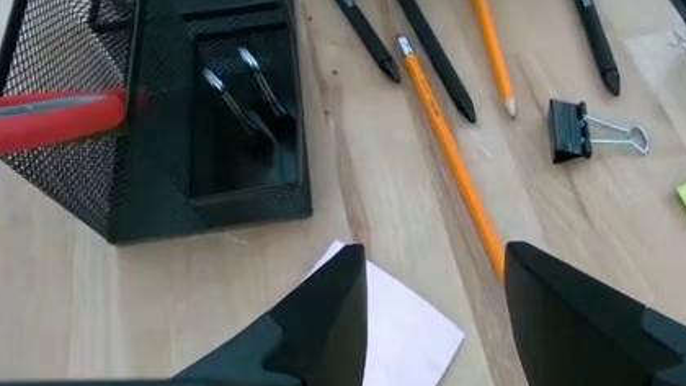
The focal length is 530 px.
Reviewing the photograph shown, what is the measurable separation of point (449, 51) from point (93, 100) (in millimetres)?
206

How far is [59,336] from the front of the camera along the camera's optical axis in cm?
26.1

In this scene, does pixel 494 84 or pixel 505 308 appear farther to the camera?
pixel 494 84

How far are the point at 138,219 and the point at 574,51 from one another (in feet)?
0.849

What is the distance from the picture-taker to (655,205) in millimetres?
256

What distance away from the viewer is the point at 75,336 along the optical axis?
26.0cm

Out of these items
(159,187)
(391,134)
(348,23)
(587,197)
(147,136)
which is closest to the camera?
(147,136)

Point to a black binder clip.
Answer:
[585, 128]

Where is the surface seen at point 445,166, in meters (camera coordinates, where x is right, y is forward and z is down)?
(0.055, 0.279, -0.015)

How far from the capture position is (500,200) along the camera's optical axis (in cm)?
26.7

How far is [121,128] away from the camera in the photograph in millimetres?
192

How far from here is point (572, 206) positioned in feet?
0.857

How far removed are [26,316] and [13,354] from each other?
0.017 m

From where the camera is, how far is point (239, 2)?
0.341 meters

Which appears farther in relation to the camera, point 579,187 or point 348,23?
point 348,23

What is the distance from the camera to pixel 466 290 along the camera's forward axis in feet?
0.816

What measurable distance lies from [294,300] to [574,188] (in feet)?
0.738

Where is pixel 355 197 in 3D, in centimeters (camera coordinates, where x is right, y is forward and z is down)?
(0.7, 27.7, 0.2)
